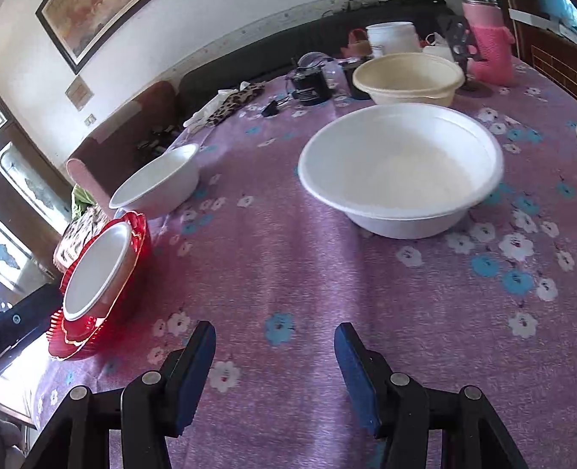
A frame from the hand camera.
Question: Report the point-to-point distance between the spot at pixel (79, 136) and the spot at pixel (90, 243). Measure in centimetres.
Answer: Around 277.8cm.

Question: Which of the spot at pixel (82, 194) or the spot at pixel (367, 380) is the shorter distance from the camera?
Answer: The spot at pixel (367, 380).

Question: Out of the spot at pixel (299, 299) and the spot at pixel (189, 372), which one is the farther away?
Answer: The spot at pixel (299, 299).

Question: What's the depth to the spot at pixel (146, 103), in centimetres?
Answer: Around 137.8cm.

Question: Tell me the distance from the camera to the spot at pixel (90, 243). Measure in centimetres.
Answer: Around 30.4cm.

